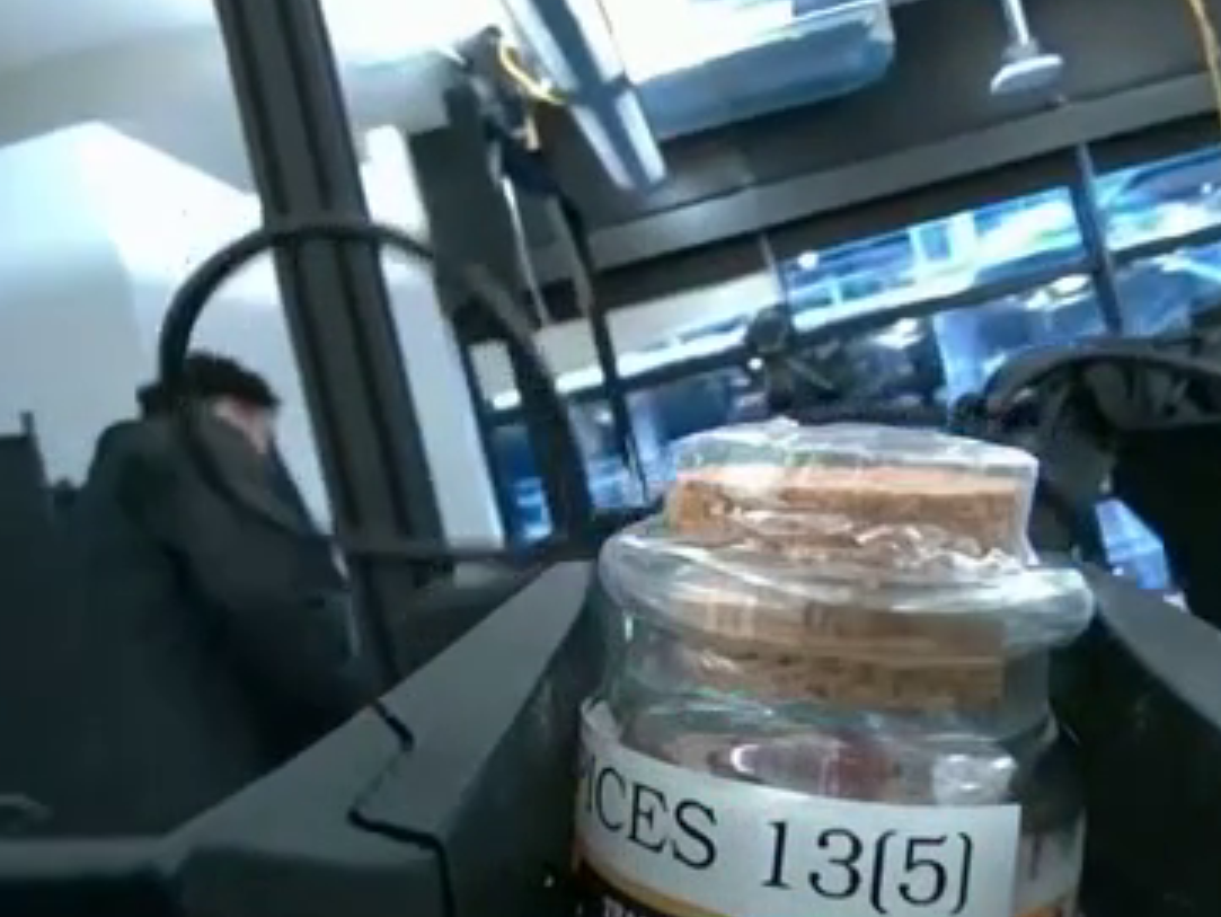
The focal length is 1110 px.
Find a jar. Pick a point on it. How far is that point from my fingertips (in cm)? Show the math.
Where the fingertips would meet: at (842, 629), depth ≈ 10.9 cm
Jar: at (833, 817), depth ≈ 7.2 cm
Forward = object depth - fingertip depth = 7.2 - 10.9 = -3.7 cm
Right of the fingertips ≈ -0.4 cm
Down from the fingertips ≈ 0.6 cm
Distance = sqrt(forward^2 + right^2 + down^2) = sqrt((-3.7)^2 + (-0.4)^2 + 0.6^2) = 3.8 cm
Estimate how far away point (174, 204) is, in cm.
335.2
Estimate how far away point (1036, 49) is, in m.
4.270
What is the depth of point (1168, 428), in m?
0.404
